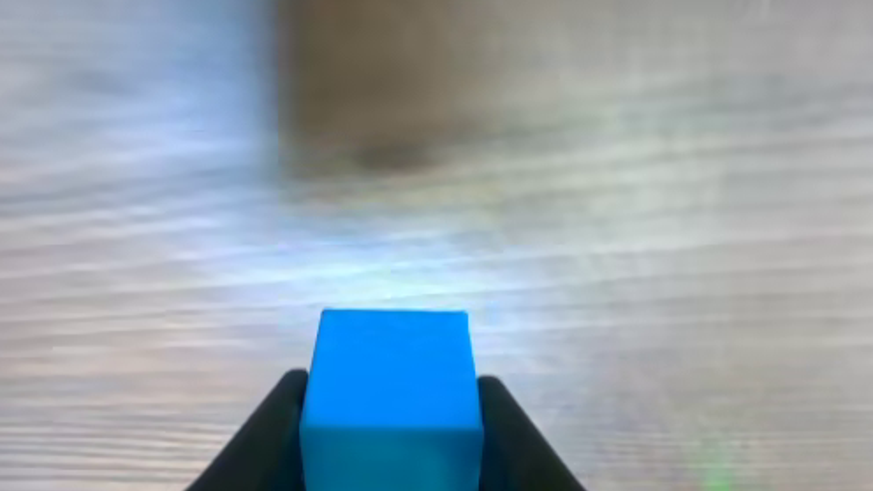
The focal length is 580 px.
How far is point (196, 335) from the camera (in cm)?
16.1
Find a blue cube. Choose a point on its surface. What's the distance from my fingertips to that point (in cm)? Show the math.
Where the fingertips would meet: pixel (393, 400), depth ≈ 9.8 cm
Blue cube: pixel (393, 433), depth ≈ 8.2 cm
Ahead = object depth - fingertip depth = 8.2 - 9.8 = -1.6 cm
Right of the fingertips ≈ 0.0 cm
Down from the fingertips ≈ 0.0 cm
Total distance = sqrt(ahead^2 + right^2 + down^2) = sqrt((-1.6)^2 + 0.0^2 + 0.0^2) = 1.6 cm
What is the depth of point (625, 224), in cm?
14.2
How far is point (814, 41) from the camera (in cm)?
12.0
